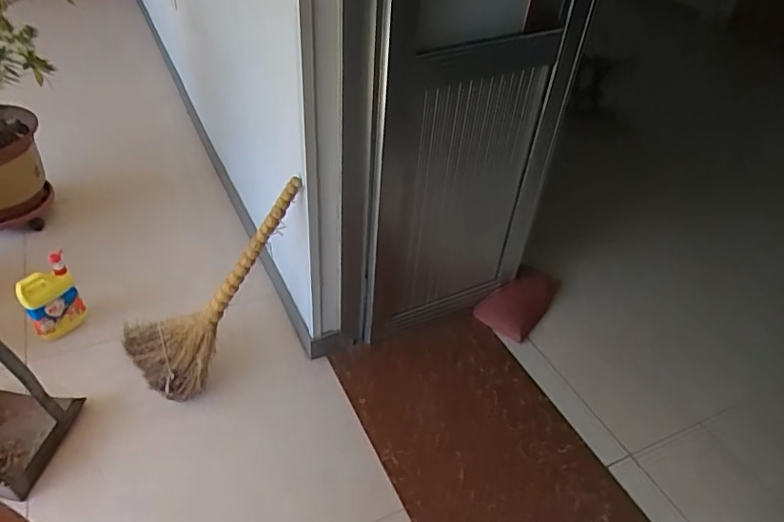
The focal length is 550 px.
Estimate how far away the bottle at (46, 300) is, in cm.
164.1
